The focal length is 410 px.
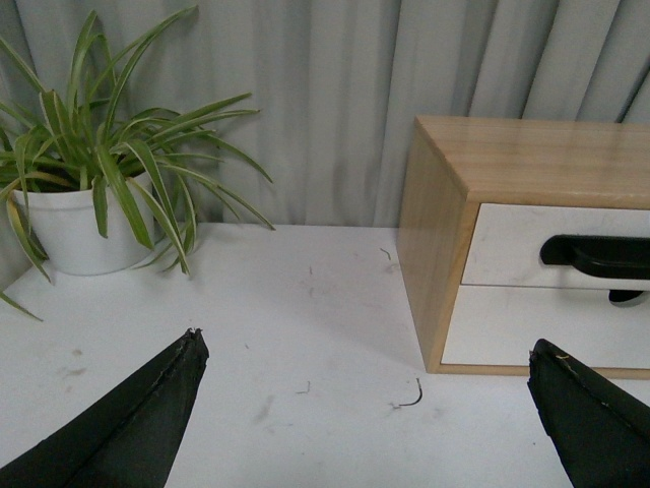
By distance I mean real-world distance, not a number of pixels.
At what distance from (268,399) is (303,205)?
37.3cm

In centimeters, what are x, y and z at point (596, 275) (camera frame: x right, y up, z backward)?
(21.9, -2.0, -32.3)

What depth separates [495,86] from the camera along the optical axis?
57.1cm

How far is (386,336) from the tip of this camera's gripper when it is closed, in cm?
39.6

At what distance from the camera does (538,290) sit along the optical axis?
0.37 m

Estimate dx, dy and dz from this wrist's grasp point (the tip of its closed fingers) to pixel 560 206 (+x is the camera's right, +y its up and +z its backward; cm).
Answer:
(18.1, 5.6, -22.3)

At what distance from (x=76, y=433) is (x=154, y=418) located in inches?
0.57

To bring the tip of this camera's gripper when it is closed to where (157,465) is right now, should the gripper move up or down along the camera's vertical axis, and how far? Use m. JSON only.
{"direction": "down", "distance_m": 0.022}

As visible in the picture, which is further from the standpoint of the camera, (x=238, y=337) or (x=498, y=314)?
(x=238, y=337)

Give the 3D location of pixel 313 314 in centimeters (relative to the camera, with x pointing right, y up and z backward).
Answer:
(-1.5, -8.2, -51.6)

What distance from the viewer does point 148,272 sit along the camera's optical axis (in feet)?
1.89

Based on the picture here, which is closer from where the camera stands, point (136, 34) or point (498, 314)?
point (498, 314)

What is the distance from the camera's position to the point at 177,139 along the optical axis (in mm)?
592

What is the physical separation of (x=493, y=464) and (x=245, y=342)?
0.28 meters

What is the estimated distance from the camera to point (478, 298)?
0.37 m

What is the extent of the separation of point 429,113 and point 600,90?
0.23 m

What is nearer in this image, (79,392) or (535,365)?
(535,365)

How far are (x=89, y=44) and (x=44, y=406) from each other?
45.2 cm

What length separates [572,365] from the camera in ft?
0.28

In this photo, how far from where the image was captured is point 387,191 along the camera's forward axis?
0.67 metres

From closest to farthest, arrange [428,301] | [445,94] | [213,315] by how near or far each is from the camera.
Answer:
[428,301]
[213,315]
[445,94]

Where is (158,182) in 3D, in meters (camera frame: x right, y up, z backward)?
(-0.192, 0.078, -0.468)

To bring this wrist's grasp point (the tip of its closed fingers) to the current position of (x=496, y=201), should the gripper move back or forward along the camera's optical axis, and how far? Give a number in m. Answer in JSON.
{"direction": "forward", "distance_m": 0.221}

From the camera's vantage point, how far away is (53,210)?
19.21 inches

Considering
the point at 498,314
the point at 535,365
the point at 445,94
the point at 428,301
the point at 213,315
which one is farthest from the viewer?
the point at 445,94

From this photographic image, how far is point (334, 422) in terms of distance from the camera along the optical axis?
0.38 meters

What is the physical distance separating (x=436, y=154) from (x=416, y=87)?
7.71 inches
